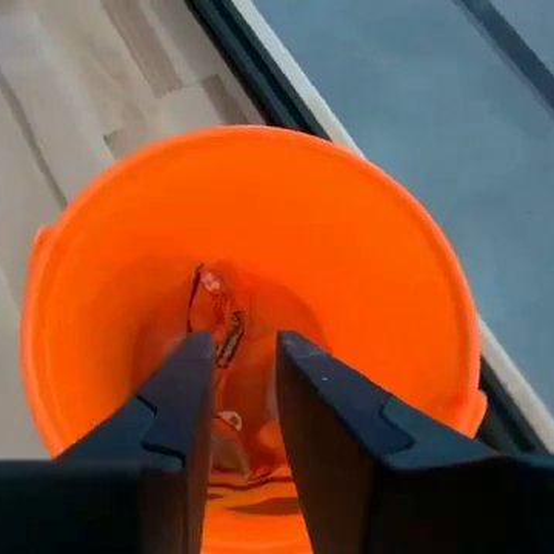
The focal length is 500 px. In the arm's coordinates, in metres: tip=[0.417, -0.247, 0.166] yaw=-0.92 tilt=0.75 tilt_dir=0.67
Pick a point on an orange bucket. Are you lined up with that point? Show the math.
Orange bucket: at (394, 263)
Spot straight below the gripper: (235, 424)
Error right in the image: about 0.059 m
Error up in the image: about 0.051 m
Image right, in the arm's axes = (cos(yaw), sin(yaw)) = (cos(-0.92), sin(-0.92)) = (0.606, -0.796)
Image up, in the arm's axes = (-sin(yaw), cos(yaw)) = (0.796, 0.606)
Move = error right * image right + error up * image up = 0.059 * (0.606, -0.796) + 0.051 * (0.796, 0.606) = (0.076, -0.016) m
Goal = tip + move = (0.417, -0.247) + (0.076, -0.016) = (0.493, -0.263) m
Length of the move = sqrt(0.076^2 + (-0.016)^2) = 0.078 m
Lined up (within 0.02 m)? 0.078 >= 0.02, so no
